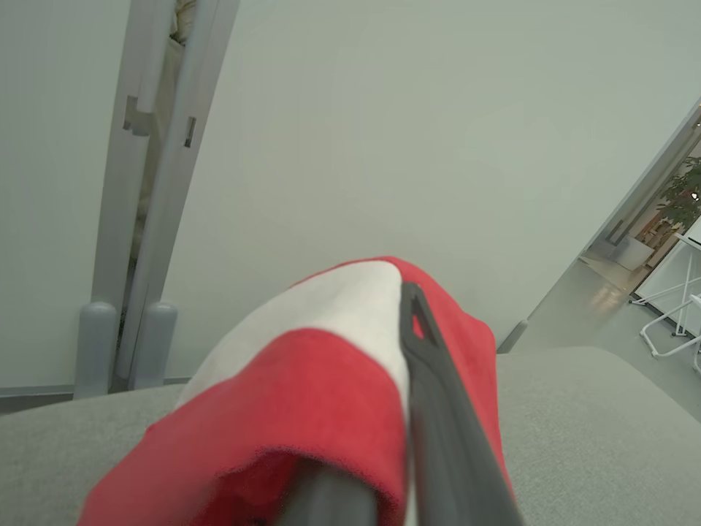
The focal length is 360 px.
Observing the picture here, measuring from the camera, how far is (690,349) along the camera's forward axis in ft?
6.910

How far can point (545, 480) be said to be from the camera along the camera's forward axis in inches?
13.29

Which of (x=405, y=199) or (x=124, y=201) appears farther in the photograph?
(x=405, y=199)

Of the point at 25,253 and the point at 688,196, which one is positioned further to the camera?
the point at 688,196

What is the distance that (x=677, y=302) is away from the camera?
2.335 m

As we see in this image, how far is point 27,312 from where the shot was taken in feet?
1.460

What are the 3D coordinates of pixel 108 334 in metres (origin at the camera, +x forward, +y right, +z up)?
(0.480, -0.306, -0.092)

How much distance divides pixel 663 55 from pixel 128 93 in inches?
32.66

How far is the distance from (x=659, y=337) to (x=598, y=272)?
38.54 inches

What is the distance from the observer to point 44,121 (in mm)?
359

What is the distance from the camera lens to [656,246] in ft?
10.482

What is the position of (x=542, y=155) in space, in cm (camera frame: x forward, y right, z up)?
(63.2, 34.0, 19.1)

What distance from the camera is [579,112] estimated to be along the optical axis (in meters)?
0.608

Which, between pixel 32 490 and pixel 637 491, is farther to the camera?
pixel 637 491

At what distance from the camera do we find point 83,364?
1.656 ft

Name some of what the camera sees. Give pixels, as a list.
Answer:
- clothing [296, 380]

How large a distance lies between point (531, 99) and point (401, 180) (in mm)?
242

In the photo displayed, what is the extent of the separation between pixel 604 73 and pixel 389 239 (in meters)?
0.450
